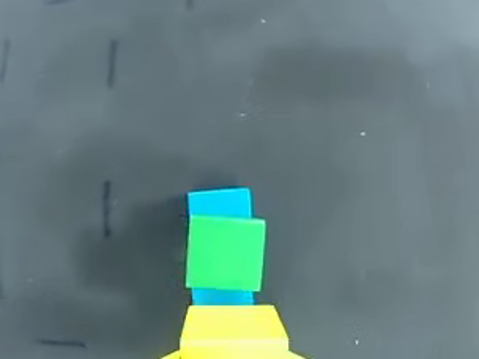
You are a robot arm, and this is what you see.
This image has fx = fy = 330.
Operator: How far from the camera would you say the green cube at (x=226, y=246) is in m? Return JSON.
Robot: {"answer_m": 0.131}
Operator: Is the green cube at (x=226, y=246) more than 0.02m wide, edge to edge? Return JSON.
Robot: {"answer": true}
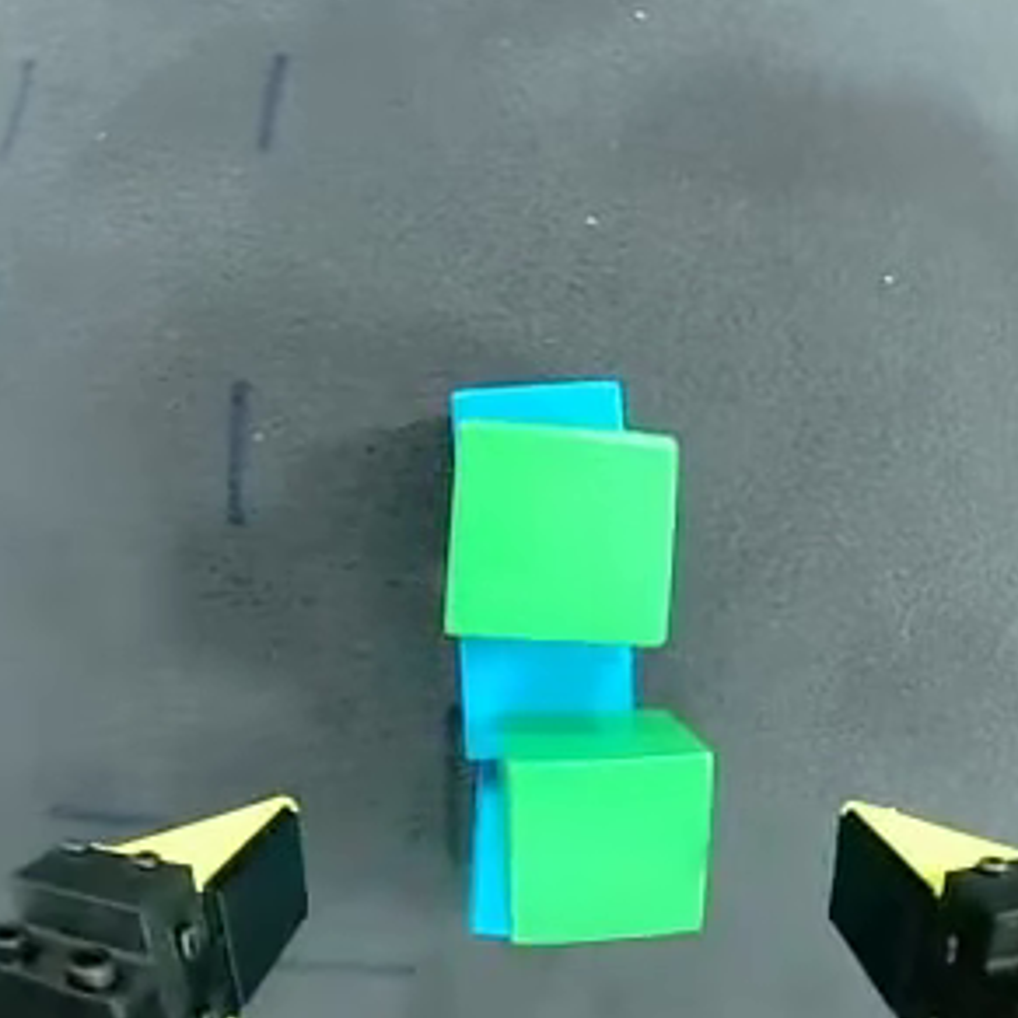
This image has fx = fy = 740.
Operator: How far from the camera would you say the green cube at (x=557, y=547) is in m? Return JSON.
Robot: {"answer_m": 0.099}
